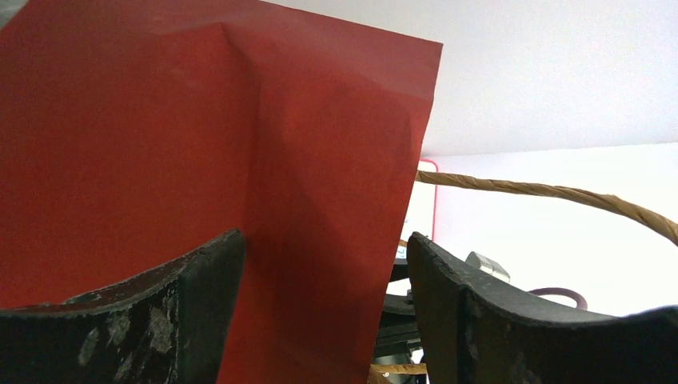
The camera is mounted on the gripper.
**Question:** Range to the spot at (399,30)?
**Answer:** 17.5in

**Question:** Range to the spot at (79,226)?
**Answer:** 6.3in

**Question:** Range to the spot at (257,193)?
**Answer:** 5.8in

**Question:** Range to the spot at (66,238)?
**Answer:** 6.2in

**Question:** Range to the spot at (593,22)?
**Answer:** 16.3in

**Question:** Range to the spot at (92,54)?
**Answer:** 6.6in

